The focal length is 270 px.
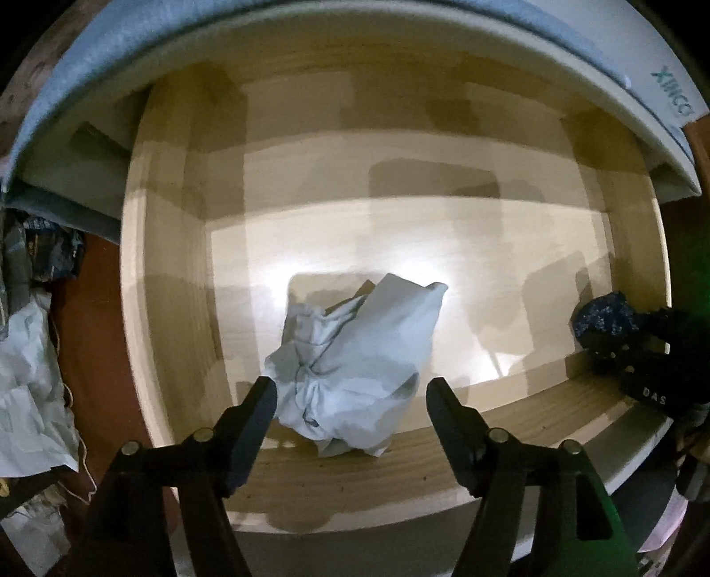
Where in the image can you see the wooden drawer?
(178, 311)

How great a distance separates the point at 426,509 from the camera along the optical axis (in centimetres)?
10.8

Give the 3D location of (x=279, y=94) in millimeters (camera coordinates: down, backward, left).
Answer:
(-180, -177, 61)

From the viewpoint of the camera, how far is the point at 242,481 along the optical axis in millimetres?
65

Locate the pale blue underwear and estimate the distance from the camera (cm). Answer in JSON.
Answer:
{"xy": [355, 360], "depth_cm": 14.7}

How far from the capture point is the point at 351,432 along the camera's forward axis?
148mm

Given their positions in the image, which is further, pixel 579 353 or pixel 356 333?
pixel 579 353

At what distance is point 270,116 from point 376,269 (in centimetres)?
15.4

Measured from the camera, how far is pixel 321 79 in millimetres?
179

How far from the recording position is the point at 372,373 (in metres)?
0.147

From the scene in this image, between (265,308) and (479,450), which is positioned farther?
(265,308)

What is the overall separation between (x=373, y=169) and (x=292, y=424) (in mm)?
181

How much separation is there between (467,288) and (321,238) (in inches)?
4.40

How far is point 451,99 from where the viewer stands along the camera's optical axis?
0.614 feet

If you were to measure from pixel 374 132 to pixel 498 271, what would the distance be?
147 mm

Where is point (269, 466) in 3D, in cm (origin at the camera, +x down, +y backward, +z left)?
(10.6, -15.1, 5.3)

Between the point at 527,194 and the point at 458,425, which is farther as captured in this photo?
the point at 527,194

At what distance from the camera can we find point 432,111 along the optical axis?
0.611 feet

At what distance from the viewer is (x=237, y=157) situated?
0.174m
